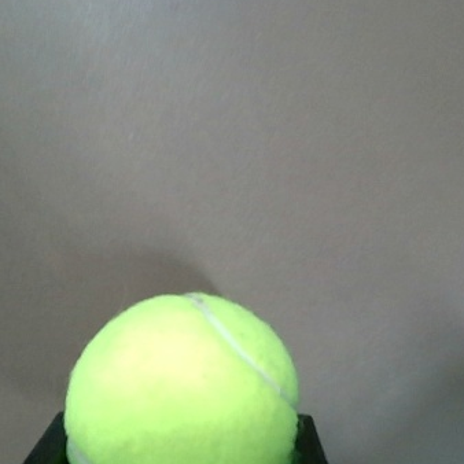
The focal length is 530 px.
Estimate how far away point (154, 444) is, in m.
0.13
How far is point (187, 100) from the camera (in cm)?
17.9
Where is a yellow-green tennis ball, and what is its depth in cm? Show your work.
Pixel: (181, 418)
Edges: (65, 422), (297, 422)
Size in pixels = 297 - 65 = 232 px
Actual size ~ 6.0 cm
Depth = focal length * actual size / size in pixels = 530 * 6.0 / 232 = 13.7 cm
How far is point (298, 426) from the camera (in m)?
0.14
